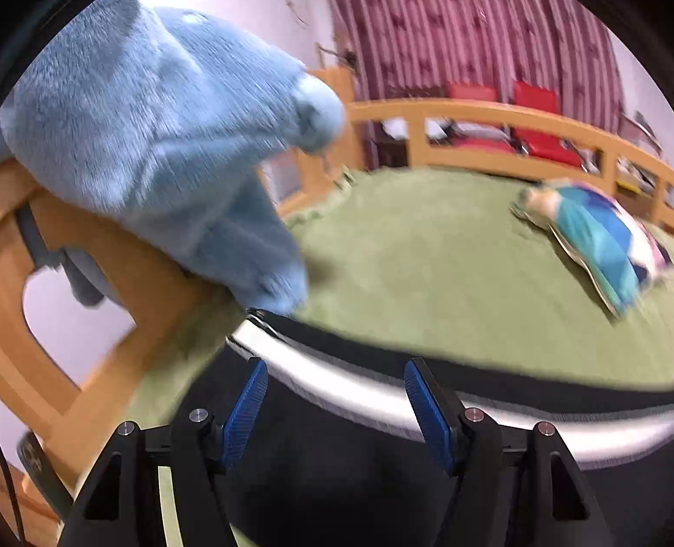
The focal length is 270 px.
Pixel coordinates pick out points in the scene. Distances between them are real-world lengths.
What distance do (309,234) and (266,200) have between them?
153mm

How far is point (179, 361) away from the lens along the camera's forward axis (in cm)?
30.9

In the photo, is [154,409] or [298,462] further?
[154,409]

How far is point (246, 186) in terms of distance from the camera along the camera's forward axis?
371 millimetres

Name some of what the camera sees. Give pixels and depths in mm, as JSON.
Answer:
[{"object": "blue plush toy", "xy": [159, 124], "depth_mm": 154}]

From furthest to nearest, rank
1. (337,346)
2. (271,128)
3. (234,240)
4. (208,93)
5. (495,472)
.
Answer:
(234,240) → (337,346) → (271,128) → (208,93) → (495,472)

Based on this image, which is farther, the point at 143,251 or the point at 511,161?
the point at 511,161

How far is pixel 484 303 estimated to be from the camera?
318mm

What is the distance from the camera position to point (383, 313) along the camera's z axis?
0.339 m

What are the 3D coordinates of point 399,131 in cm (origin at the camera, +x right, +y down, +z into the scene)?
(38.3, -88.0, 144.1)

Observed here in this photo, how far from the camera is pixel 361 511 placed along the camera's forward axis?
0.143m

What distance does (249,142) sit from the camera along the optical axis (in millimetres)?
220

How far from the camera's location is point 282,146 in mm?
250

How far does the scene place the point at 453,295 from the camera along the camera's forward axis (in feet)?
1.119

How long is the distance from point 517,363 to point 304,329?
0.826ft

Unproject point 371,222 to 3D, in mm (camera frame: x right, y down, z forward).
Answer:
(74, -110, 564)

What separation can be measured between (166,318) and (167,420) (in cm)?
17.0

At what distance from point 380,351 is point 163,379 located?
0.290 meters
